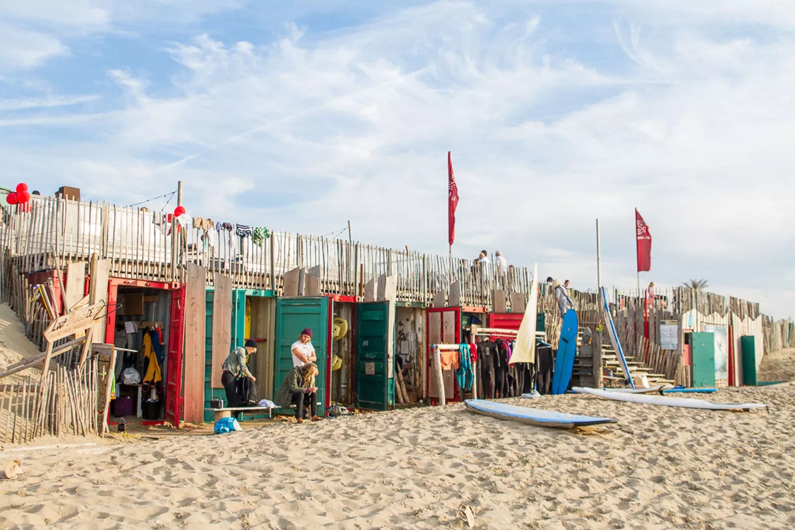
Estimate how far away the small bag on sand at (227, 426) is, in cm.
957.0
